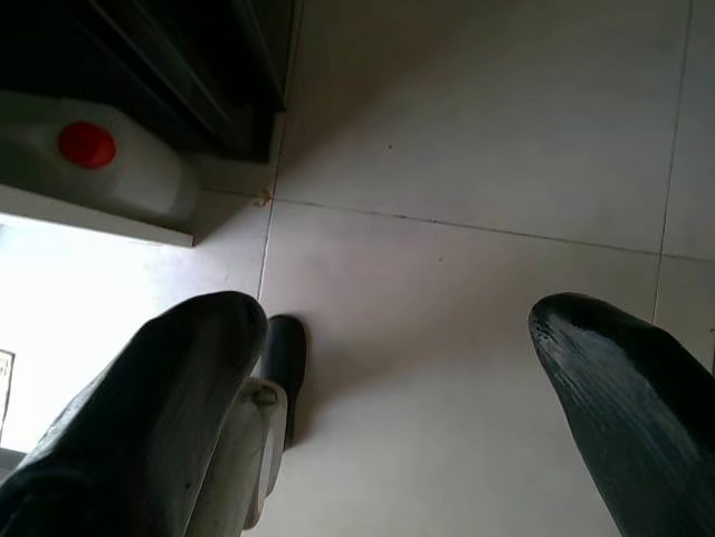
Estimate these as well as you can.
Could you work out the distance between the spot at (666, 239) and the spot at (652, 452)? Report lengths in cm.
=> It comes to 77.6 cm.
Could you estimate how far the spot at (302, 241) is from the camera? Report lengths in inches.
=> Maybe 27.3 in.
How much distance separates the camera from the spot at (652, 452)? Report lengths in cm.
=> It's roughly 6.4 cm from the lens.
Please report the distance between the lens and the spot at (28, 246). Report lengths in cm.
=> 68.5 cm.
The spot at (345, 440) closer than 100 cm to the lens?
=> Yes.
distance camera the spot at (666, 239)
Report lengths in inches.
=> It's 27.6 in away.
